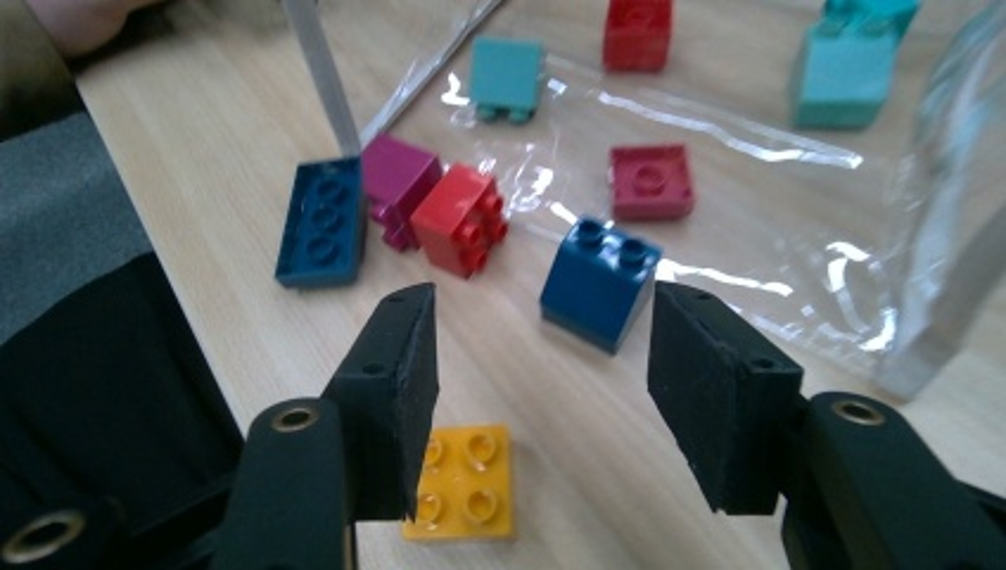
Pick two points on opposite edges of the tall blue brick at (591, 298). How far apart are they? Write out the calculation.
Actual size ≈ 4.0 cm
Endpoints: (574, 334), (624, 234)
Size in pixels = √((624 - 574)² + (334 - 234)²) = 112 px
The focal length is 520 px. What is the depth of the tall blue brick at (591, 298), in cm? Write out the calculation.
Distance from the camera = focal length · actual size / size in pixels = 520 · 4.0 / 112 = 18.6 cm
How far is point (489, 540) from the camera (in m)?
0.159
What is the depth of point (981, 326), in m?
0.175
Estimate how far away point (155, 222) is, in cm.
25.1
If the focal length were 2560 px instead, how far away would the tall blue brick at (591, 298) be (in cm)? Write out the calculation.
Distance from the camera = focal length · actual size / size in pixels = 2560 · 4.0 / 112 = 91.4 cm
